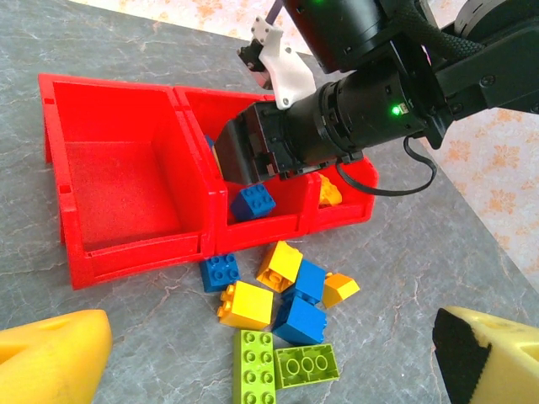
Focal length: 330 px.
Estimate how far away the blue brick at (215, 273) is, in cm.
32.1
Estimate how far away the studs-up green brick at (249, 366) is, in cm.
28.9
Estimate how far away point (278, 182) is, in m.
0.398
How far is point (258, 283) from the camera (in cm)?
35.4
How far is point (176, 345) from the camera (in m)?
0.283
